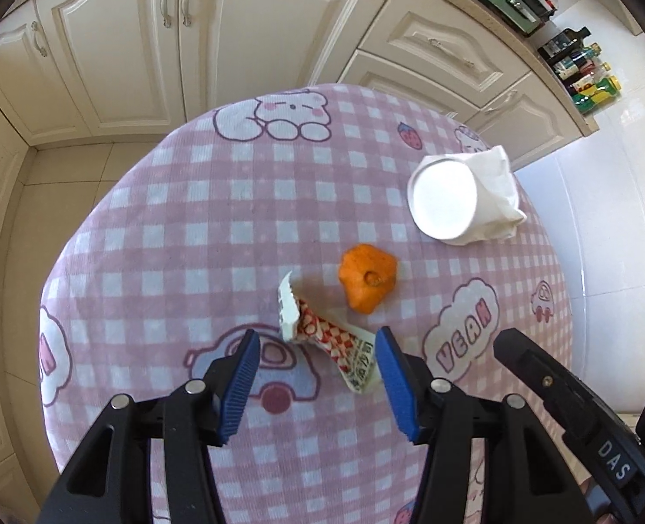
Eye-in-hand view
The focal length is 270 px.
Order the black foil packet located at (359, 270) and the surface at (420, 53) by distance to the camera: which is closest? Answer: Not in view
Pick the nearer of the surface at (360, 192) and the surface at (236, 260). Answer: The surface at (236, 260)
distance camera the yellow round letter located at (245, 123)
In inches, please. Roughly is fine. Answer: Can't see any yellow round letter
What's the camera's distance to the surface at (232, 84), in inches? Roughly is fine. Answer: Roughly 22 in
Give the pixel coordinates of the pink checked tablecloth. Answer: (236, 220)
